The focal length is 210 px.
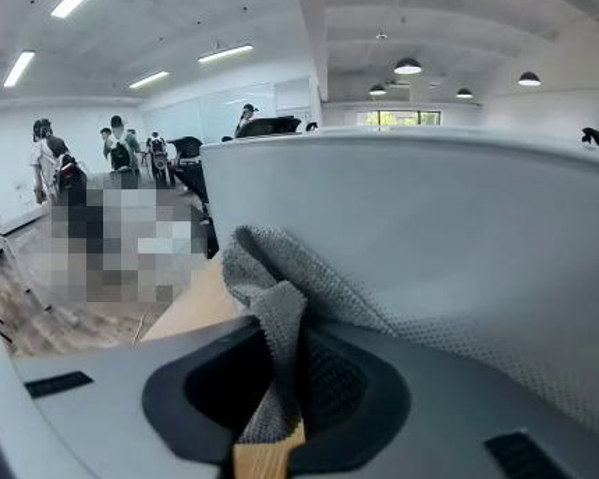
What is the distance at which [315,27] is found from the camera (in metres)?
1.582

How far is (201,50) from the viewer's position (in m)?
3.458

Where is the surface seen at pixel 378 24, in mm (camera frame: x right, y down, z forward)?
(1690, -4229, 2843)

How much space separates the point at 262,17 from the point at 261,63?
1143 millimetres

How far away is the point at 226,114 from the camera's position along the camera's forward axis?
4.770 m

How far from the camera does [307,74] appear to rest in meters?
4.186

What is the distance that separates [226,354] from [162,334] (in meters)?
0.300

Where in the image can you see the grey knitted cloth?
(273, 312)

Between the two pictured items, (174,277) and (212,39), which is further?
(212,39)

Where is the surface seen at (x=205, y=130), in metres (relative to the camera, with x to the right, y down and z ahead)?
(-2.569, -2.961, 4.947)

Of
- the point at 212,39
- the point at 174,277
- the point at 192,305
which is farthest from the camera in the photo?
the point at 212,39

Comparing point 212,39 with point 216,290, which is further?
point 212,39

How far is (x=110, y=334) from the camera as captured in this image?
109.5 cm

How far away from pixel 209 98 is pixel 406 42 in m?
5.078

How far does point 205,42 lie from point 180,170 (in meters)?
4.552

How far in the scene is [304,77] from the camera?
4248mm

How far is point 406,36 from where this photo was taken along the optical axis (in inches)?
122.54

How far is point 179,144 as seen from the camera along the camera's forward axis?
1.240m
